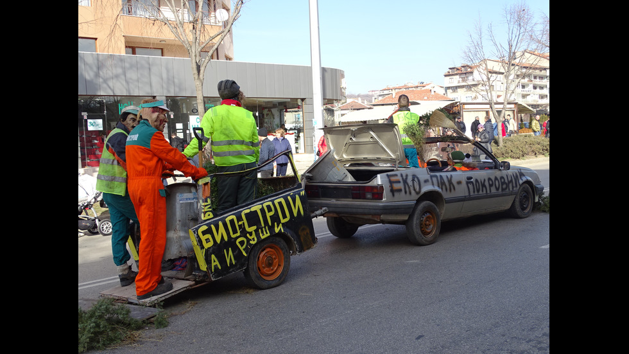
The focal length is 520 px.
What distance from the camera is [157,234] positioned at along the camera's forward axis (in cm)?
500

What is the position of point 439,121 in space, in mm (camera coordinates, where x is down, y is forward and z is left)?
(-995, 9453, -2249)

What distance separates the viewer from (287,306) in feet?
16.6

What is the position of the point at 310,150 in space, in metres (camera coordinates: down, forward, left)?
(-1.40, 27.17, 0.18)

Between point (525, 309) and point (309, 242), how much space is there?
2393 millimetres

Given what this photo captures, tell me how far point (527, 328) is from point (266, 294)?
254 cm

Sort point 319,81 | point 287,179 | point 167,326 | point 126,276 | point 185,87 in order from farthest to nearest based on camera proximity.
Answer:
point 185,87, point 319,81, point 287,179, point 126,276, point 167,326

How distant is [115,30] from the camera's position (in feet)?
71.7

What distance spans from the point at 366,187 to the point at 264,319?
2730 millimetres

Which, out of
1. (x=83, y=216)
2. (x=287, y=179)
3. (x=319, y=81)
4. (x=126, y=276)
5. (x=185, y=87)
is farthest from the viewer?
(x=185, y=87)

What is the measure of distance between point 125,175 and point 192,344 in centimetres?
212

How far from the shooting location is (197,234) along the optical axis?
4926 mm

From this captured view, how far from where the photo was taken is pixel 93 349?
412cm

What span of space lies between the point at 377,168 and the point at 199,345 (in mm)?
4254

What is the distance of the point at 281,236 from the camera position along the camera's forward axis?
5746 mm

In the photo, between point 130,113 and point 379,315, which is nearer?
point 379,315

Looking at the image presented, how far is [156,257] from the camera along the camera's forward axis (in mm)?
4996

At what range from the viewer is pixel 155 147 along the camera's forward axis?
4.91 m

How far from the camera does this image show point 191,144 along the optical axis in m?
5.59

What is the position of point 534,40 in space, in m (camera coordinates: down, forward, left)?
(-7.06, 27.20, -11.40)

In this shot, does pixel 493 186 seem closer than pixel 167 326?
No

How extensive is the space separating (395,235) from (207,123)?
3935 mm
